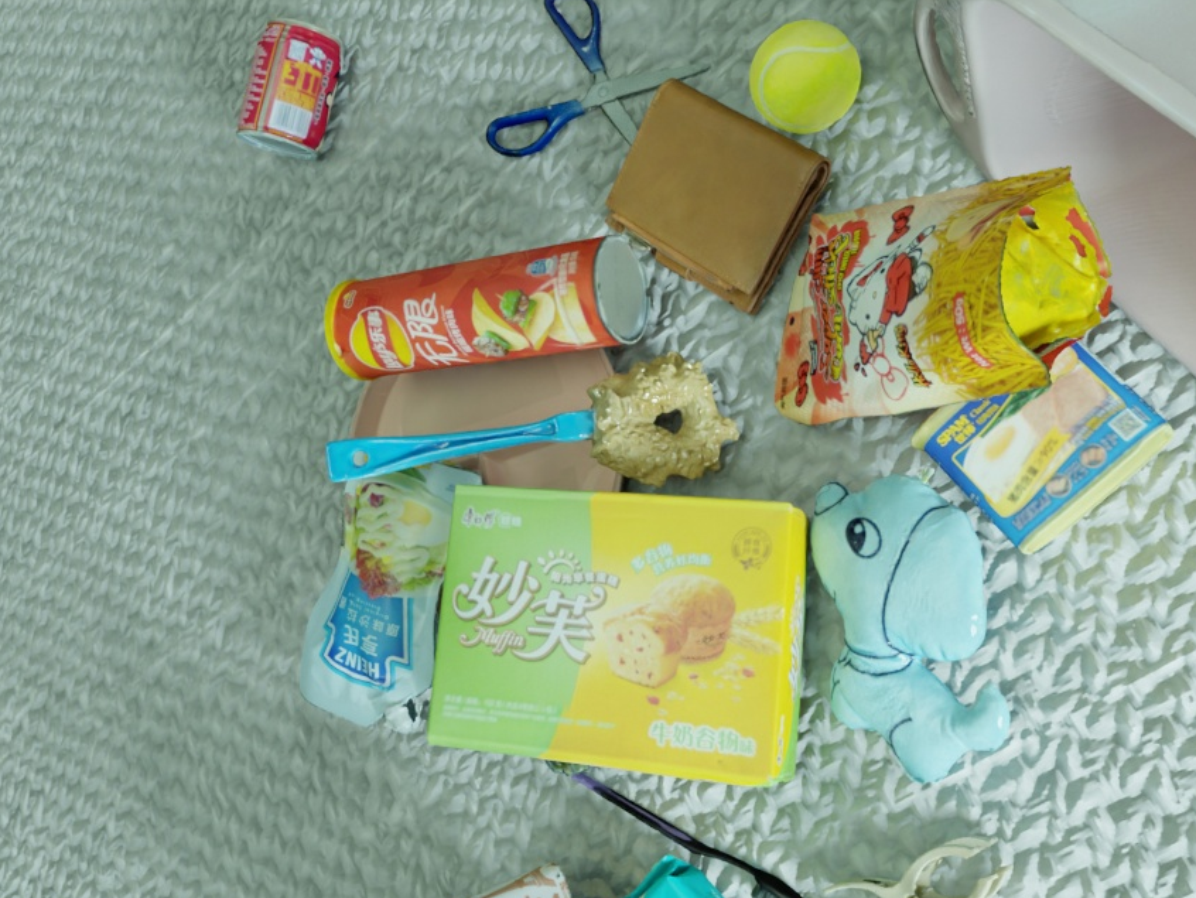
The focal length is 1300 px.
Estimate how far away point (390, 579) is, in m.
0.861
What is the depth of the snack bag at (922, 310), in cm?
69.3
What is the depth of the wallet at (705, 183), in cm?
81.6
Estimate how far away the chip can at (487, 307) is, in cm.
84.5
